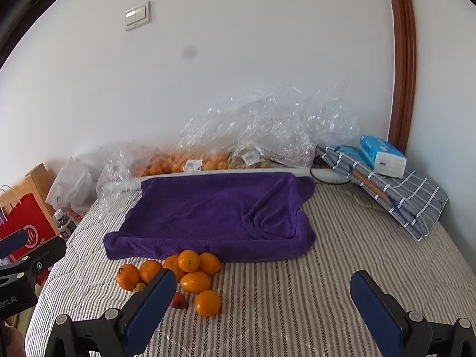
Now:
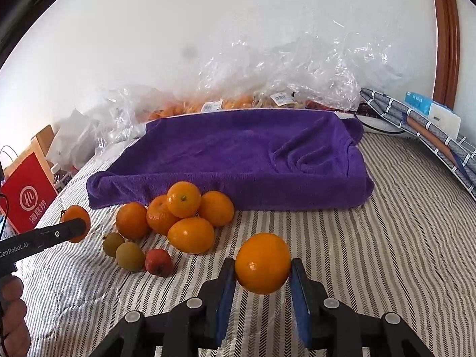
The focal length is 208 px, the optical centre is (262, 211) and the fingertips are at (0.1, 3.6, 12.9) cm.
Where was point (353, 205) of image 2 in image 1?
[298, 255]
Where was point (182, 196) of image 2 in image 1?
[189, 261]
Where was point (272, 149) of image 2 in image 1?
[243, 213]
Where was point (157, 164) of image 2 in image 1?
[158, 222]
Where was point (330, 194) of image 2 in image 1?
[281, 251]
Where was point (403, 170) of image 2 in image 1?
[344, 218]
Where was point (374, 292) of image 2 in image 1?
[310, 316]
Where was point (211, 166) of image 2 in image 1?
[200, 228]
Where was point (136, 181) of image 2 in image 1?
[148, 242]
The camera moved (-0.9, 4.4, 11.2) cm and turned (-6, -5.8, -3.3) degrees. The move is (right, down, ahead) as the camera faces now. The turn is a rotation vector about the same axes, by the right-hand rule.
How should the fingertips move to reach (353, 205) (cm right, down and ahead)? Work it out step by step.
In image 1: (298, 255)
Lens distortion: too large to triangulate
Estimated depth ≈ 18.9 cm
Right of the camera ≈ 8.9 cm
Down from the camera ≈ -0.7 cm
Offset = (right, down, depth) − fingertips = (8.9, -0.7, 18.9) − (0.1, 3.6, 12.9) = (8.8, -4.3, 6.0) cm
Between the fingers? no
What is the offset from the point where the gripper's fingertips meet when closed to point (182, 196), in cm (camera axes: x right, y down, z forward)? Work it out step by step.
In image 1: (189, 261)
Lens distortion: too large to triangulate
Estimated depth ≈ 15.7 cm
Right of the camera ≈ -6.4 cm
Down from the camera ≈ -1.2 cm
Offset = (right, down, depth) − fingertips = (-6.4, -1.2, 15.7) − (0.1, 3.6, 12.9) = (-6.5, -4.8, 2.8) cm
Between the fingers? no
